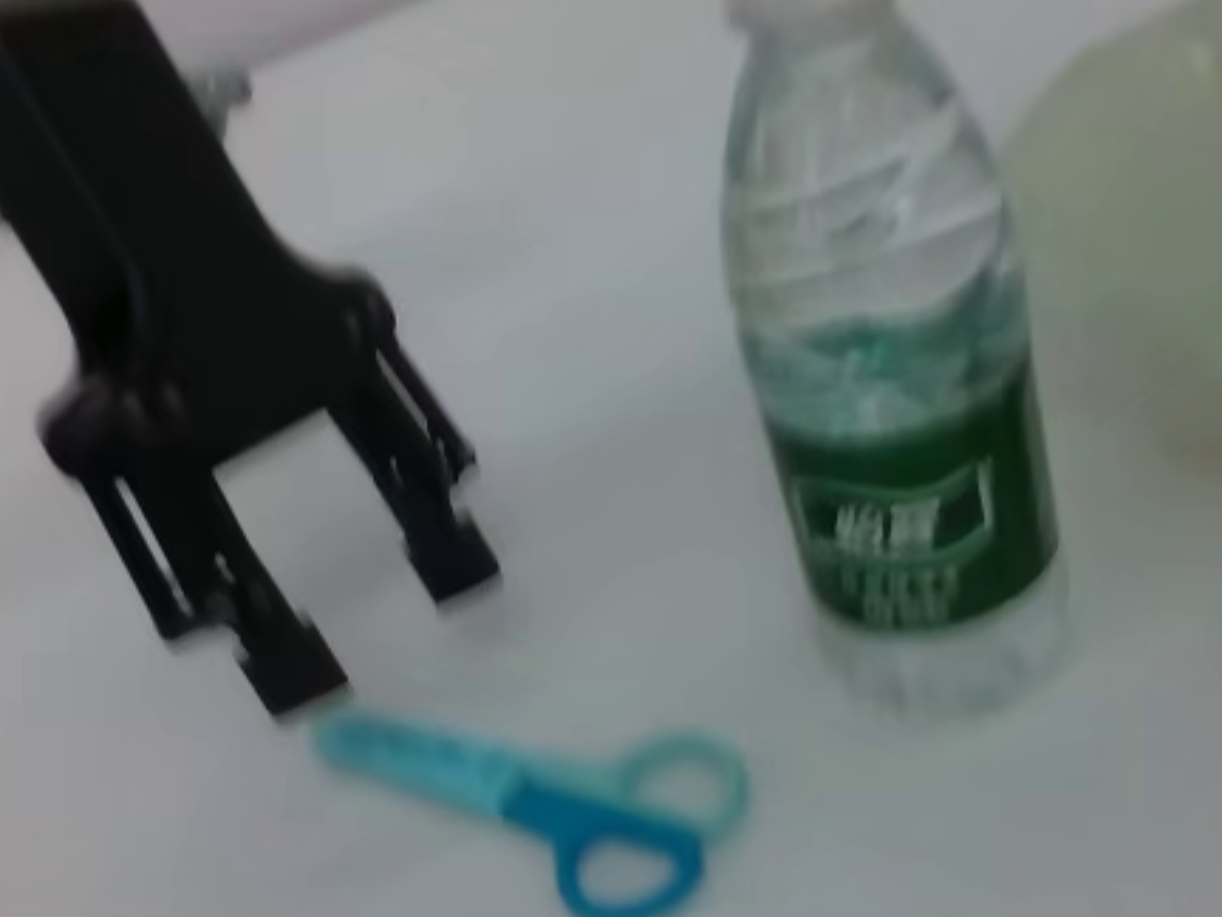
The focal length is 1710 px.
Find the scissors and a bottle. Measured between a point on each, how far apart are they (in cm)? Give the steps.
Scissors: at (575, 808), depth ≈ 39.8 cm
Bottle: at (872, 256), depth ≈ 32.7 cm
Offset across the image ≈ 13.1 cm
Depth offset = 39.8 − 32.7 = 7.1 cm
Distance = √(offset across the image² + depth offset²) = √(13.1² + 7.1²) = 14.9 cm
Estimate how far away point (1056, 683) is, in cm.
40.0
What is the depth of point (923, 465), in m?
0.351
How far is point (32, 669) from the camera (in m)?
0.502
